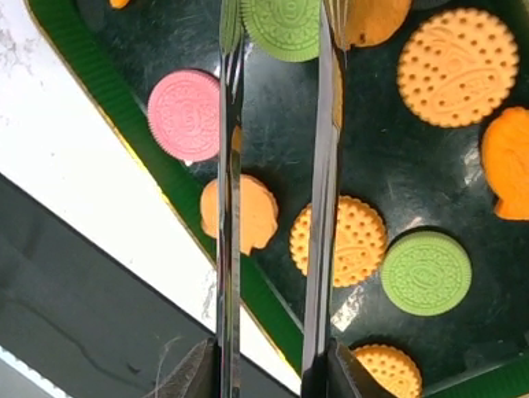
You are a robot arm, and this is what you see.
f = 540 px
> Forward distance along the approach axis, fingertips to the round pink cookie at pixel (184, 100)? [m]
0.158 metres.
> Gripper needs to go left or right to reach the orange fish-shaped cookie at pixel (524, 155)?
Right.
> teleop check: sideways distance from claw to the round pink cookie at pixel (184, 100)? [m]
Left 0.043 metres.
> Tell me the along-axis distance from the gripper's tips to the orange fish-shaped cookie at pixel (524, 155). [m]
0.106 metres.
